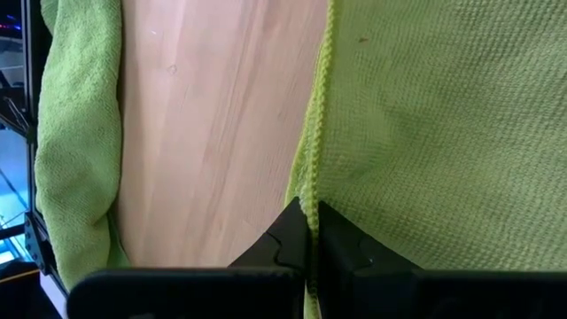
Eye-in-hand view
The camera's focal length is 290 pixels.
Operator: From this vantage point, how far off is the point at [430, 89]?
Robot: 0.112 m.
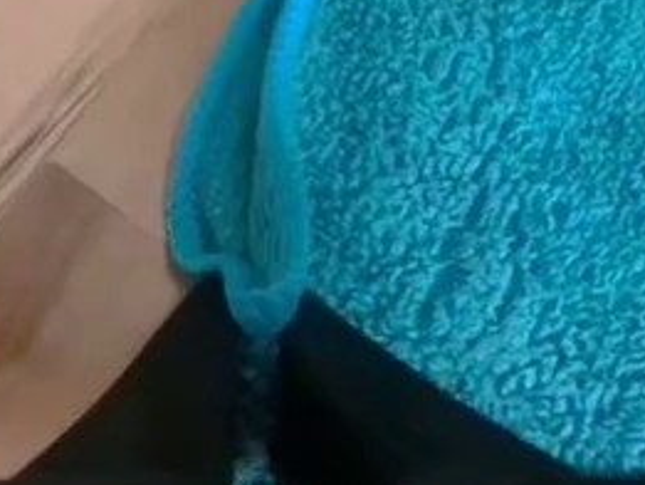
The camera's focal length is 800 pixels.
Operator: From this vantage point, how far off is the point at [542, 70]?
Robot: 0.136 m.
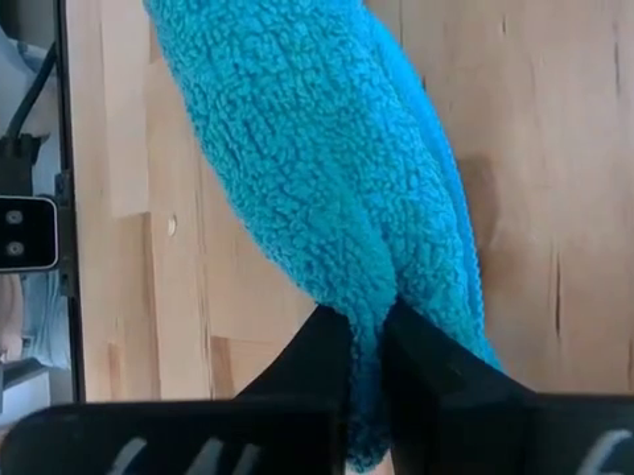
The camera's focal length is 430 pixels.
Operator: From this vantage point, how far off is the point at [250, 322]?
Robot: 0.153 m.
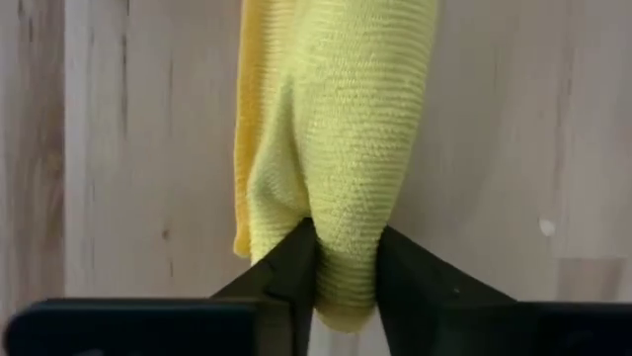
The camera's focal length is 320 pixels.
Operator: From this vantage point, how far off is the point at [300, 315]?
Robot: 0.069 m.
